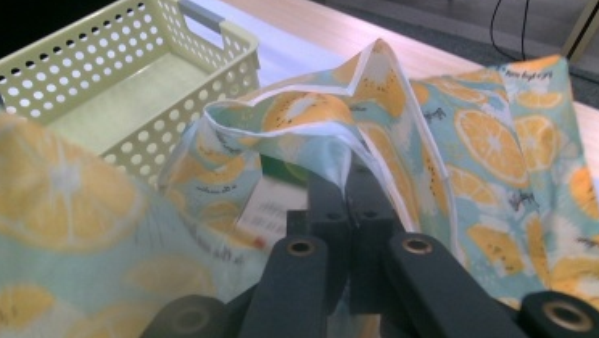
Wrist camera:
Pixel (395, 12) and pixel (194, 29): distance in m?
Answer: About 1.446 meters, straight-line.
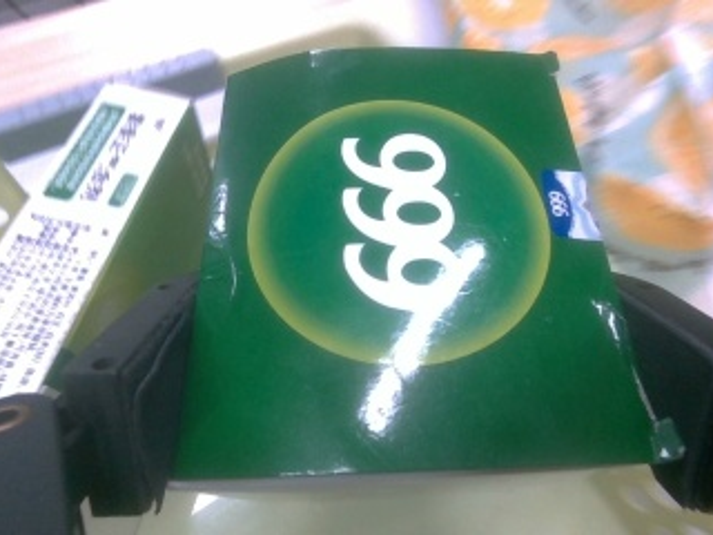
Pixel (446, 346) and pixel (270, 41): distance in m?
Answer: About 0.152 meters, straight-line.
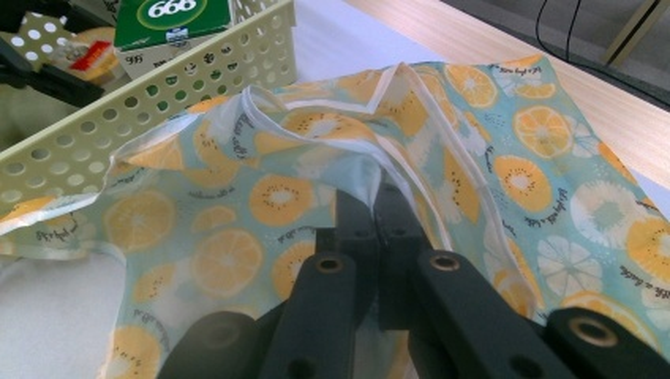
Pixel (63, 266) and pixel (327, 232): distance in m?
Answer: About 0.244 meters, straight-line.
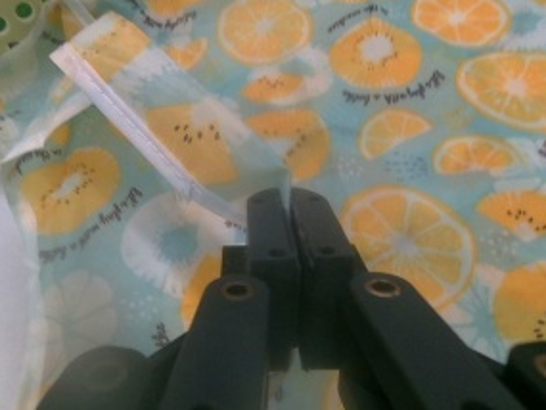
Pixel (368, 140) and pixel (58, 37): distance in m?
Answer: About 0.169 meters, straight-line.
